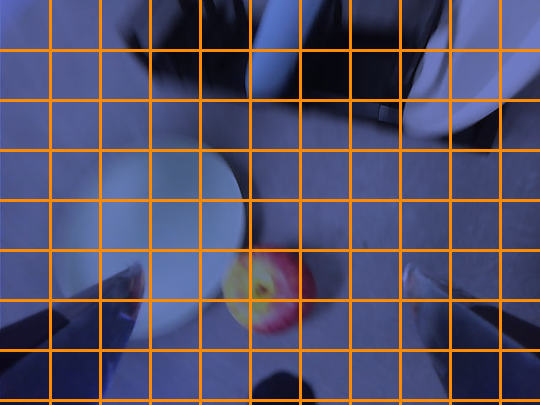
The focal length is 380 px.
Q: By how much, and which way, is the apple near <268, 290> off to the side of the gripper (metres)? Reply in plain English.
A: Laterally, the apple near <268, 290> lies away from the gripper tips by 0.006 meters to the left.
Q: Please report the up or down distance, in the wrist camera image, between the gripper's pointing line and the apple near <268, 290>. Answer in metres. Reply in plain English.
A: The up/down move of the end effector in its own frame that lines it up with the apple near <268, 290> is 0.091 meters down.
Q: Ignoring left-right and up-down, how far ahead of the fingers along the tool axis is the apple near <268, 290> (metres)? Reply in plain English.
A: Counting only the direction the gripper points, the apple near <268, 290> is ahead of the jaw tips by 0.124 meters.
